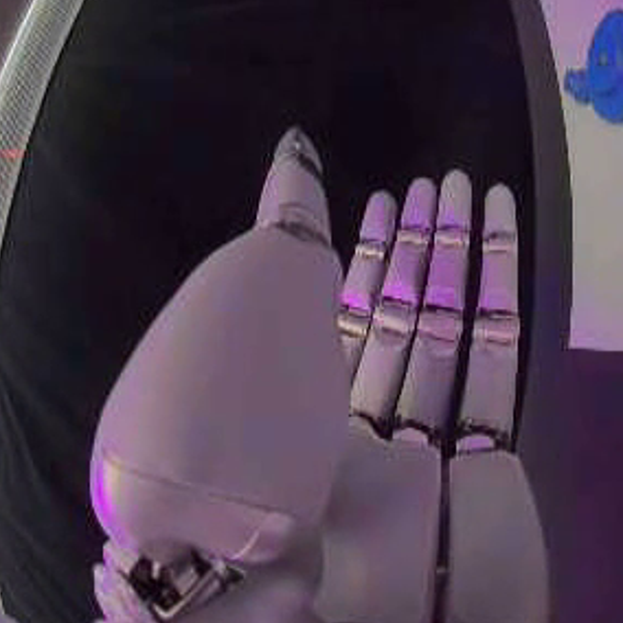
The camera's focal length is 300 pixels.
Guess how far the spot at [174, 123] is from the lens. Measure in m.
approx. 0.642 metres
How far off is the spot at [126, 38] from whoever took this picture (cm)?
approx. 67.4 centimetres
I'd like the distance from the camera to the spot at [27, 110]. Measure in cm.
approx. 67.2 centimetres
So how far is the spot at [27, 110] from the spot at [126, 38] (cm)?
approx. 48.2 centimetres
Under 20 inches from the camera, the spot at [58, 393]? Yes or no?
no
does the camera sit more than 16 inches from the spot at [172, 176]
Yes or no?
yes
